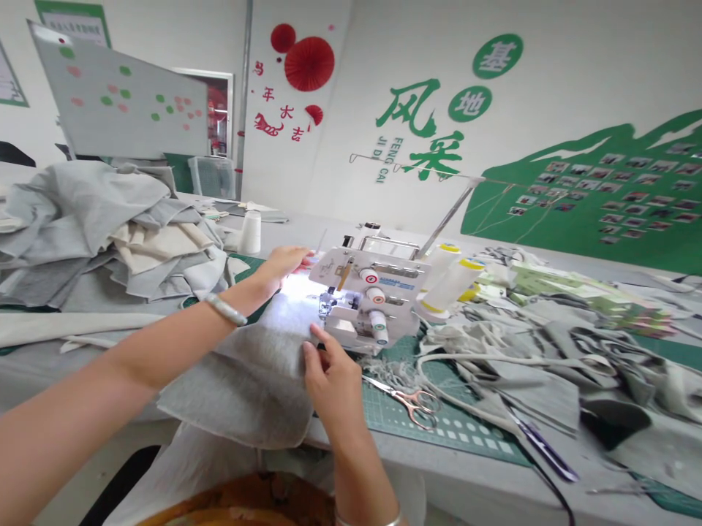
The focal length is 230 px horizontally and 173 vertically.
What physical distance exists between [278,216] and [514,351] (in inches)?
41.98

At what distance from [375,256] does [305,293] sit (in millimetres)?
154

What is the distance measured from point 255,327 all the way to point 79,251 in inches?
13.44

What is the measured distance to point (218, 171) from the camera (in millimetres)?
2449

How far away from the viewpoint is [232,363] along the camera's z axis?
0.33 metres

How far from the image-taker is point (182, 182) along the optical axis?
2140mm

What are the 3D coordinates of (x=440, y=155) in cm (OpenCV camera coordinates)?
(98.7, -161.9, 290.4)

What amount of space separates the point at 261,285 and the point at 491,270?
3.119 ft

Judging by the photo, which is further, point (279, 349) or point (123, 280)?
point (123, 280)

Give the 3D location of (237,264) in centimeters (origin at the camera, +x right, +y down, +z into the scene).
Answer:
(-30.6, 0.7, 56.4)

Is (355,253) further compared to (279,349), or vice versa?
(355,253)

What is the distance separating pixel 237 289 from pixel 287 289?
0.433 feet

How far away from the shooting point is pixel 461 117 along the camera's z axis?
259.0 cm

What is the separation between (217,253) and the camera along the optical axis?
500 millimetres

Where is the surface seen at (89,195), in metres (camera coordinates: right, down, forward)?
(-0.441, -0.154, 0.292)

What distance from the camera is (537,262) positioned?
1.26 metres

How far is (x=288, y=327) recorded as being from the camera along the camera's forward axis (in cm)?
31.5

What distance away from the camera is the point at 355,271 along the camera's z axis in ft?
1.14

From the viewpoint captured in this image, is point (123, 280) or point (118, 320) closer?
point (118, 320)

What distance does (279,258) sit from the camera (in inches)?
12.25

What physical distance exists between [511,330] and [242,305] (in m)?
0.63
